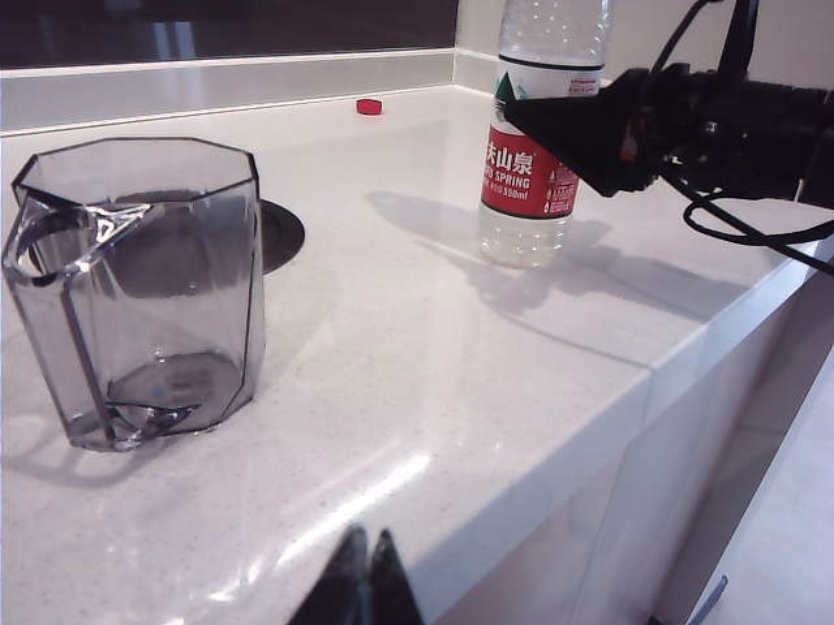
- Find the mug. Give the pixel, then the depth in centimetres.
= (143, 288), 19.0 centimeters
